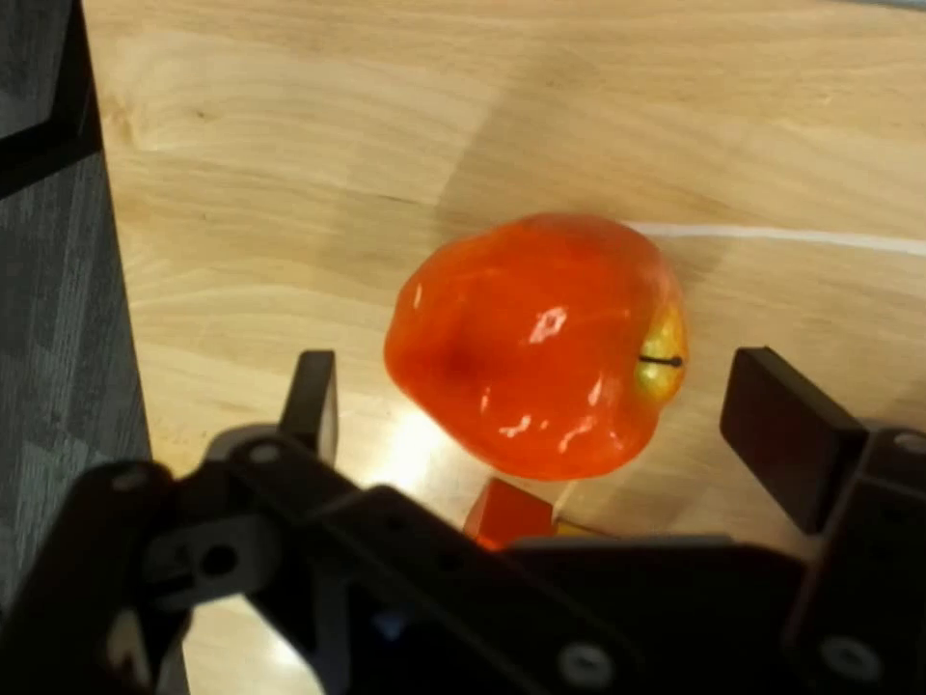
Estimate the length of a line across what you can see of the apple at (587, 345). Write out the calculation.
True span ≈ 7.3 cm
Opposite edges: (434, 421), (680, 299)
Span in pixels = √((680 − 434)² + (421 − 299)²) = 275 px
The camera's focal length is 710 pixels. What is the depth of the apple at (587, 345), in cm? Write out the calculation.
Depth = focal length × true span / span in pixels = 710 × 7.3 / 275 = 18.8 cm
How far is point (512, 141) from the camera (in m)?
0.221
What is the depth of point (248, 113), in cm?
24.0
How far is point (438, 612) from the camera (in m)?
0.076
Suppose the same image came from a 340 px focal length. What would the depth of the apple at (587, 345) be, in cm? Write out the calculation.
Depth = focal length × true span / span in pixels = 340 × 7.3 / 275 = 9.0 cm
